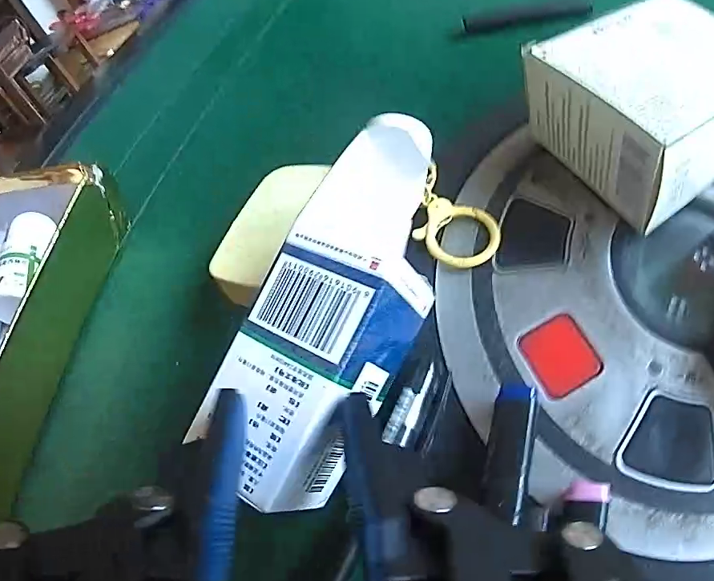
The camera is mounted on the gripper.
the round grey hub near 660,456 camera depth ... 12.0 centimeters
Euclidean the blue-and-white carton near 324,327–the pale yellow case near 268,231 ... 7.0 centimeters
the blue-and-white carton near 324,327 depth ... 12.1 centimeters
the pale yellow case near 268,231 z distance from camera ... 17.9 centimeters
